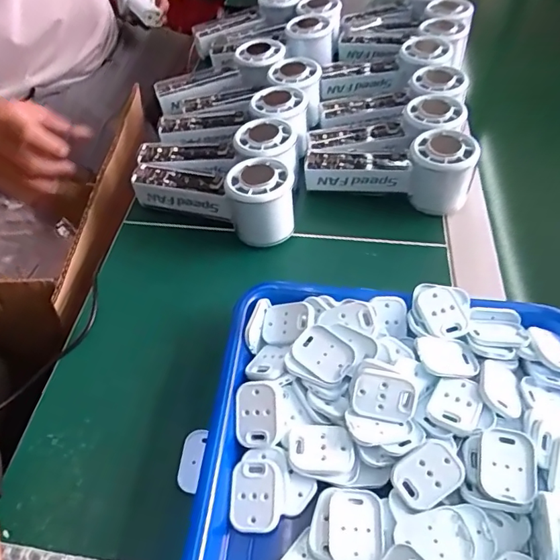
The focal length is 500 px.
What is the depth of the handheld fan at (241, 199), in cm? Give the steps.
Edges: (139, 202), (293, 202)
True size: about 14.1 cm
Size in pixels = 293 - 139 = 154 px
Distance = focal length * true size / size in pixels = 500 * 14.1 / 154 = 45.8 cm
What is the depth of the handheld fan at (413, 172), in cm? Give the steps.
Edges: (309, 153), (471, 186)
True size: about 15.5 cm
Size in pixels = sqrt((471 - 309)^2 + (186 - 153)^2) = 165 px
Distance = focal length * true size / size in pixels = 500 * 15.5 / 165 = 47.0 cm
